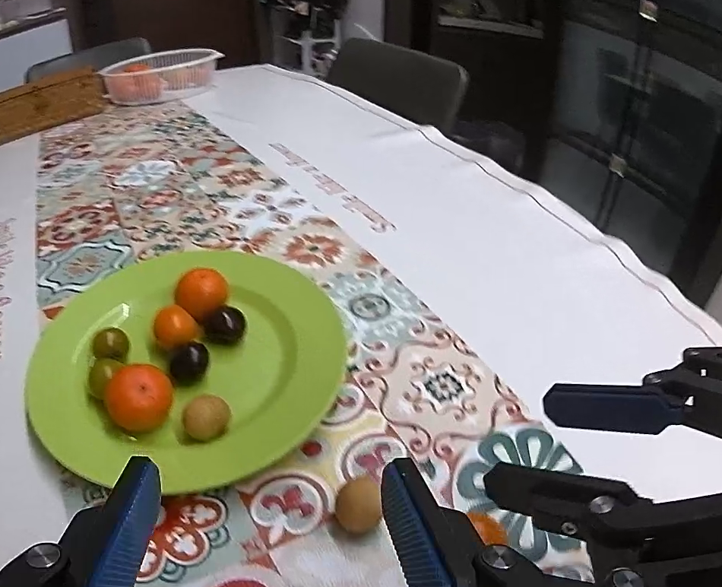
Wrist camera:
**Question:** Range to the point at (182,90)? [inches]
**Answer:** 33.6 in.

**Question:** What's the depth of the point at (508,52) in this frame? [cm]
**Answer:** 220.7 cm.

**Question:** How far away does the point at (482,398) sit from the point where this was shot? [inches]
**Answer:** 11.9 in.

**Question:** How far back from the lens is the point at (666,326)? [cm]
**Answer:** 39.2 cm.

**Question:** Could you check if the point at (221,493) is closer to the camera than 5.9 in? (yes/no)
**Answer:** No.

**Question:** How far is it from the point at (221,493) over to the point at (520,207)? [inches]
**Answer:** 18.1 in.

